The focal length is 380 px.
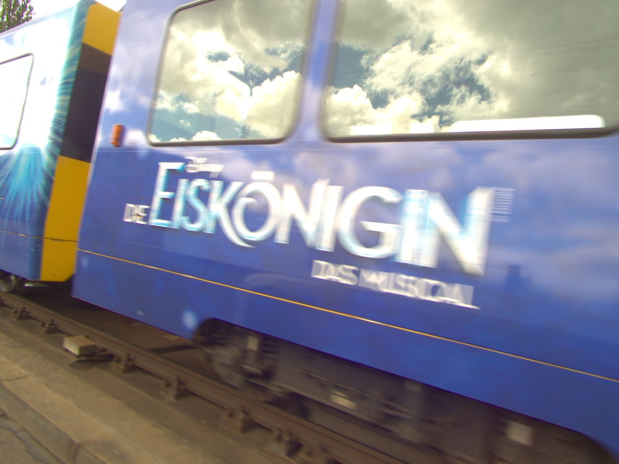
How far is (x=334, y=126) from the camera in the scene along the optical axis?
7.30 ft

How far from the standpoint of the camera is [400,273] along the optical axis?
1854 millimetres

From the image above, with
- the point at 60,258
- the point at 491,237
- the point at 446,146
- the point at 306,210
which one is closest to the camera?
the point at 491,237

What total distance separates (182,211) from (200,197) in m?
0.20

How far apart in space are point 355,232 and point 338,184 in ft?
0.94

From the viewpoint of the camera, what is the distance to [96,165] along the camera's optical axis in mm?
3569

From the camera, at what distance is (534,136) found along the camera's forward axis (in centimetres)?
155

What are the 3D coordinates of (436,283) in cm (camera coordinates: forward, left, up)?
(172, -59, -23)

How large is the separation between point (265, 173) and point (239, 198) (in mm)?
252

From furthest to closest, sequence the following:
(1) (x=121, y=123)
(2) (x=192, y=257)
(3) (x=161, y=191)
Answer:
(1) (x=121, y=123), (3) (x=161, y=191), (2) (x=192, y=257)

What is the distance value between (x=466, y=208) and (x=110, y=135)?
123 inches

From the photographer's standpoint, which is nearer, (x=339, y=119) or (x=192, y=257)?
(x=339, y=119)

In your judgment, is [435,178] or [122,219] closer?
[435,178]

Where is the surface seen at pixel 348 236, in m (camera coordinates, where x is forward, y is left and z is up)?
(2.03, -0.21, -0.02)

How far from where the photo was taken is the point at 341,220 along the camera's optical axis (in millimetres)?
2114

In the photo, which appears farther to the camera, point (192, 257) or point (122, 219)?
point (122, 219)

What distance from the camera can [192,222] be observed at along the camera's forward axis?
2.73 metres

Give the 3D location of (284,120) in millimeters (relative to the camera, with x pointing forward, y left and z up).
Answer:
(2418, 156, 670)

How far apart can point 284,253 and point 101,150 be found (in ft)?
7.52

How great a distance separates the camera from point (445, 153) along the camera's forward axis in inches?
72.3

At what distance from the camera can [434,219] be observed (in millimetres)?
1830

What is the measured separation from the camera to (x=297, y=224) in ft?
7.31

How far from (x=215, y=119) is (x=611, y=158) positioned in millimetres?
2372
